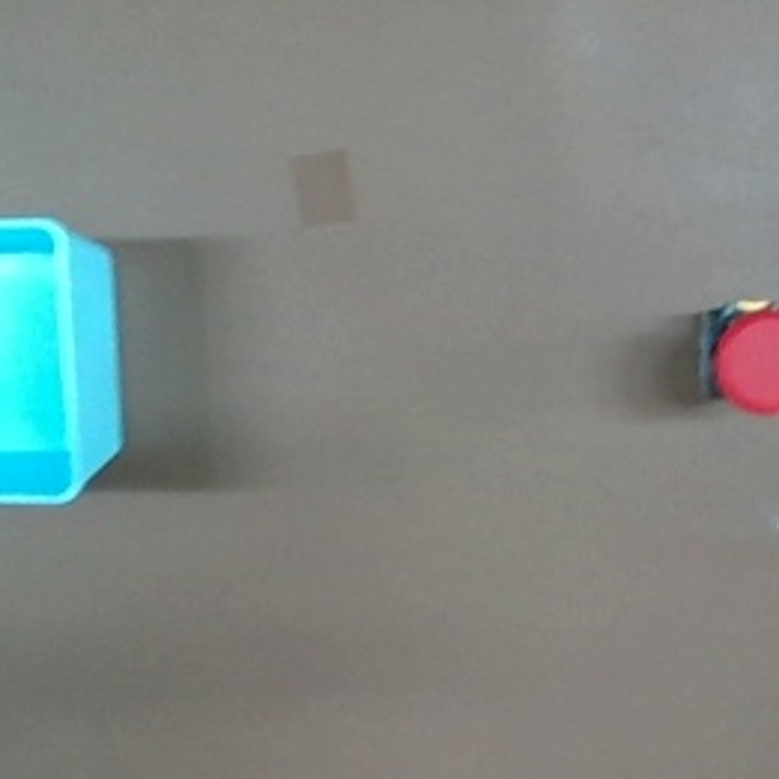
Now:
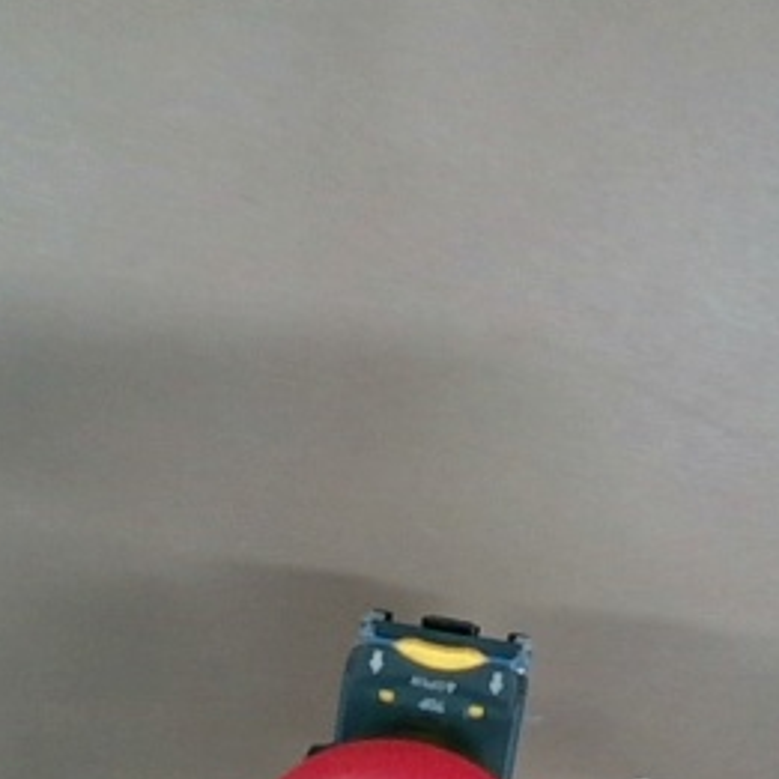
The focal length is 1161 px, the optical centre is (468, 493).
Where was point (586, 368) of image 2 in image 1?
[690, 152]
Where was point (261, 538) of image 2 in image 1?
[540, 273]
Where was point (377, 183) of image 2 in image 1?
[570, 79]
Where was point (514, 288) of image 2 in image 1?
[647, 118]
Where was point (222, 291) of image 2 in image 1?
[500, 149]
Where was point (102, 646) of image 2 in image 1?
[467, 347]
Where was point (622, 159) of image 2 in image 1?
[690, 43]
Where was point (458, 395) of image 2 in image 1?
[628, 179]
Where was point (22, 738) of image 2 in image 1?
[432, 405]
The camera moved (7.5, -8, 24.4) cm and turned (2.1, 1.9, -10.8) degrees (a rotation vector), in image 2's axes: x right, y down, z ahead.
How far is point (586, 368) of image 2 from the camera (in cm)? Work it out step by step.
In image 1: (690, 152)
Lens distortion: small
With the camera's turn undone = (690, 152) rotated by (-2.1, -1.9, 10.8) degrees = (704, 243)
Disparity in y = 243 - 368 = -125 px
Pixels from centre = 243 - 493 = -250 px
Depth = (focal length * move down - pixels from centre * move ahead) / disparity = (1161 * (-8) - (-250) * 24.4) / (-125) = (-9288 - (-6100)) / (-125) = -3188 / (-125) = 25.5 cm
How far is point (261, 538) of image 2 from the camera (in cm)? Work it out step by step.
In image 1: (540, 273)
Lens distortion: small
With the camera's turn undone = (540, 273) rotated by (-2.1, -1.9, 10.8) degrees = (537, 331)
Disparity in x = 537 - 261 = 276 px
Pixels from centre = 537 - 468 = 69 px
Depth = (focal length * move right - pixels from centre * move ahead) / disparity = (1161 * 7.5 - 69 * 24.4) / 276 = (8707.5 - 1683.6) / 276 = 7023.9 / 276 = 25.4 cm
